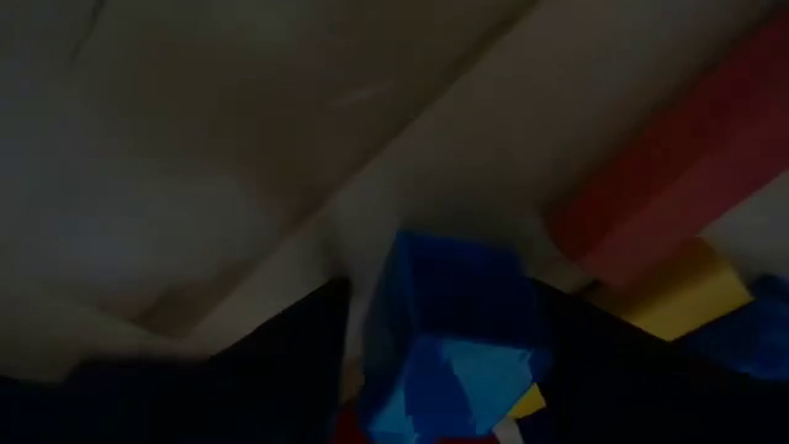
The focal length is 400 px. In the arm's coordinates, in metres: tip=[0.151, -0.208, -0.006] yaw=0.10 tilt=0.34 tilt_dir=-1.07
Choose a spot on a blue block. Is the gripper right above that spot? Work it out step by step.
Blue block: pixel (456, 307)
Spot straight below the gripper: (434, 295)
Offset right in the image ≈ -0.001 m
Offset up in the image ≈ 0.020 m (measured in the arm's xy plane; from this camera angle, the point appears below the landing spot)
Image right, in the arm's axes = (cos(yaw), sin(yaw)) = (cos(0.10), sin(0.10)) = (0.995, 0.100)
Image up, in the arm's axes = (-sin(yaw), cos(yaw)) = (-0.100, 0.995)
Move = offset right × image right + offset up × image up = -0.001 × (0.995, 0.100) + 0.020 × (-0.100, 0.995) = (-0.003, 0.020) m
Goal = tip + move = (0.151, -0.208) + (-0.003, 0.020) = (0.148, -0.188) m
Distance to move = √((-0.003)² + 0.020²) = 0.02022 m
Lined up (within 0.02 m)? 0.02022 ≥ 0.02, so no
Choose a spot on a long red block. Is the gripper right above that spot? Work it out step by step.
Long red block: pixel (673, 185)
Spot straight below the gripper: (434, 295)
Offset right in the image ≈ 0.043 m
Offset up in the image ≈ 0.040 m
Image right, in the arm's axes = (cos(yaw), sin(yaw)) = (cos(0.10), sin(0.10)) = (0.995, 0.100)
Image up, in the arm's axes = (-sin(yaw), cos(yaw)) = (-0.100, 0.995)
Move = offset right × image right + offset up × image up = 0.043 × (0.995, 0.100) + 0.040 × (-0.100, 0.995) = (0.039, 0.044) m
Goal = tip + move = (0.151, -0.208) + (0.039, 0.044) = (0.190, -0.164) m
Distance to move = √(0.039² + 0.044²) = 0.059 m
Lined up (within 0.02 m)? 0.059 ≥ 0.02, so no
